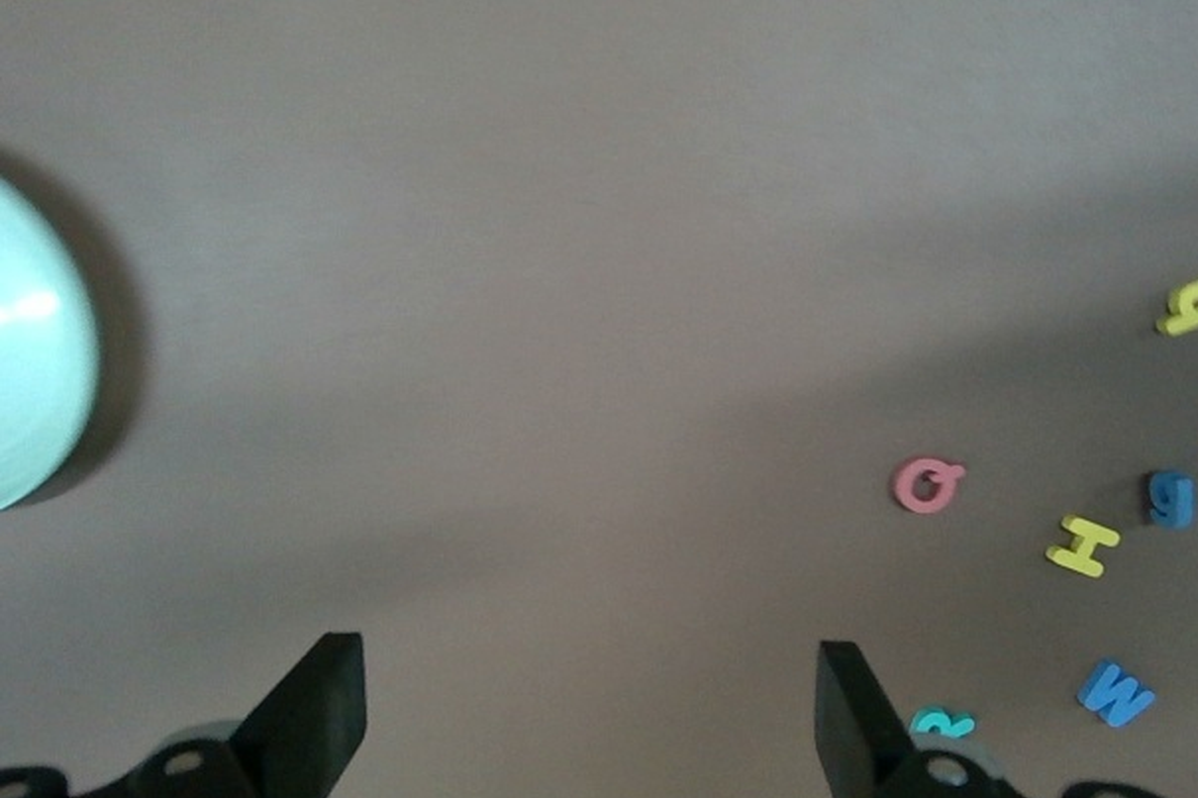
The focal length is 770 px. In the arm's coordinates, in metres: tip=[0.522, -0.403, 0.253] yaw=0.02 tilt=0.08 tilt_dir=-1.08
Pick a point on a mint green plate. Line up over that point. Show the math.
Mint green plate: pixel (50, 359)
Where the gripper would land: (603, 424)
Error right in the picture ≈ -0.284 m
Error up in the picture ≈ 0.045 m
Picture right, in the arm's axes = (cos(yaw), sin(yaw)) = (cos(0.02), sin(0.02)) = (1.000, 0.020)
Picture up, in the arm's axes = (-sin(yaw), cos(yaw)) = (-0.020, 1.000)
Move = error right · picture right + error up · picture up = -0.284 · (1.000, 0.020) + 0.045 · (-0.020, 1.000) = (-0.285, 0.039) m
Goal = tip + move = (0.522, -0.403) + (-0.285, 0.039) = (0.237, -0.364) m
Distance to move = √((-0.285)² + 0.039²) = 0.288 m
Lined up before the move (within 0.02 m)? 0.288 ≥ 0.02, so no
